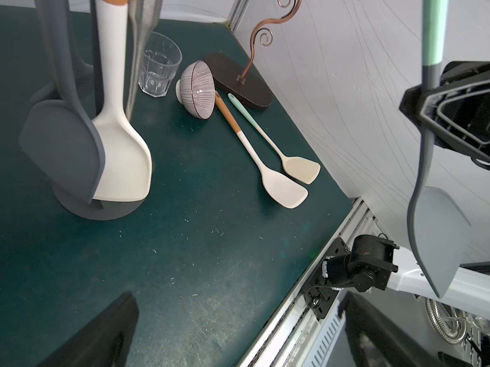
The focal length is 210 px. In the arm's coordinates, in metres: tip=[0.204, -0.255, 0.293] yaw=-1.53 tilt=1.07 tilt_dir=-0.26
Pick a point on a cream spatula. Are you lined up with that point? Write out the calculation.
Cream spatula: at (123, 158)
Where the gripper would land if lowered vertically: (149, 314)
Error right in the picture: about -0.074 m
Error up in the picture: about 0.140 m
Picture right, in the arm's axes = (cos(yaw), sin(yaw)) = (cos(-1.53), sin(-1.53)) = (0.041, -0.999)
Picture up, in the arm's axes = (-sin(yaw), cos(yaw)) = (0.999, 0.041)
Move = error right * picture right + error up * picture up = -0.074 * (0.041, -0.999) + 0.140 * (0.999, 0.041) = (0.137, 0.080) m
Goal = tip + move = (0.204, -0.255) + (0.137, 0.080) = (0.341, -0.175) m
Distance to move = sqrt(0.137^2 + 0.080^2) = 0.159 m
Lined up (within 0.02 m)? 0.159 >= 0.02, so no
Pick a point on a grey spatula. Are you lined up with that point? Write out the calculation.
Grey spatula: at (63, 148)
Where the gripper would land if lowered vertically: (149, 314)
Error right in the picture: about -0.128 m
Error up in the picture: about 0.134 m
Picture right, in the arm's axes = (cos(yaw), sin(yaw)) = (cos(-1.53), sin(-1.53)) = (0.041, -0.999)
Picture up, in the arm's axes = (-sin(yaw), cos(yaw)) = (0.999, 0.041)
Move = error right * picture right + error up * picture up = -0.128 * (0.041, -0.999) + 0.134 * (0.999, 0.041) = (0.129, 0.133) m
Goal = tip + move = (0.204, -0.255) + (0.129, 0.133) = (0.333, -0.122) m
Distance to move = sqrt(0.129^2 + 0.133^2) = 0.185 m
Lined up (within 0.02 m)? 0.185 >= 0.02, so no
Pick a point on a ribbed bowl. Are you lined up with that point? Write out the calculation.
Ribbed bowl: at (196, 88)
Where the gripper would land if lowered vertically: (149, 314)
Error right in the picture: about 0.009 m
Error up in the picture: about 0.382 m
Picture right, in the arm's axes = (cos(yaw), sin(yaw)) = (cos(-1.53), sin(-1.53)) = (0.041, -0.999)
Picture up, in the arm's axes = (-sin(yaw), cos(yaw)) = (0.999, 0.041)
Move = error right * picture right + error up * picture up = 0.009 * (0.041, -0.999) + 0.382 * (0.999, 0.041) = (0.382, 0.007) m
Goal = tip + move = (0.204, -0.255) + (0.382, 0.007) = (0.586, -0.248) m
Distance to move = sqrt(0.382^2 + 0.007^2) = 0.382 m
Lined up (within 0.02 m)? 0.382 >= 0.02, so no
